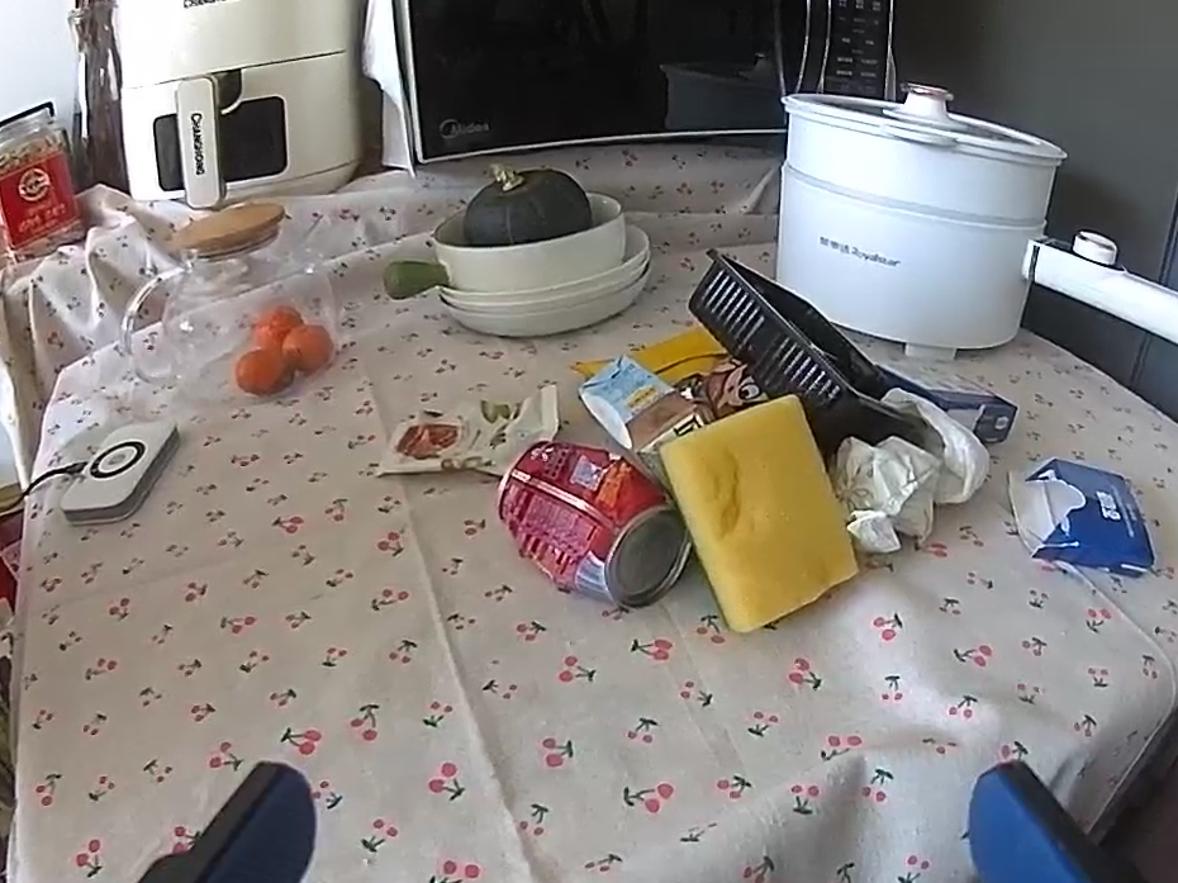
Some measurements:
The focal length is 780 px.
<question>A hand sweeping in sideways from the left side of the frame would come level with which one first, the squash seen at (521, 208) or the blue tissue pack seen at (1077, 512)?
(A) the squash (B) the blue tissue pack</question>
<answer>A</answer>
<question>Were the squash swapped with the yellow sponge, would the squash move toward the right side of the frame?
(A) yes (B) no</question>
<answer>A</answer>
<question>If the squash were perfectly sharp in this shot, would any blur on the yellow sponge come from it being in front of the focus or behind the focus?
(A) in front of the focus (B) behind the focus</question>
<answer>A</answer>
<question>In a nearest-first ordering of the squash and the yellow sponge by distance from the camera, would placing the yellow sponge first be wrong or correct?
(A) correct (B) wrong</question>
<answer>A</answer>
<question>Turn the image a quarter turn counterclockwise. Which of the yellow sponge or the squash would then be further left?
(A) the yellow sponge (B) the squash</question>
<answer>B</answer>
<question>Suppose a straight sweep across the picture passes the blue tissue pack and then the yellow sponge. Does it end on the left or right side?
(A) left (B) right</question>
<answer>A</answer>
